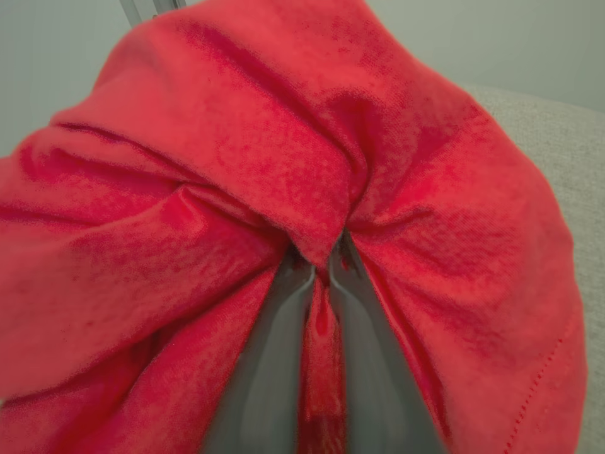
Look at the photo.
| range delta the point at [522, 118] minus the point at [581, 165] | 3 centimeters |
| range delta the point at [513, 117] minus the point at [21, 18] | -23 centimeters |
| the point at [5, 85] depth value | 45 centimeters |
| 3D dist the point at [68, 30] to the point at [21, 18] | 7 centimeters |
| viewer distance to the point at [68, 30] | 49 centimeters |
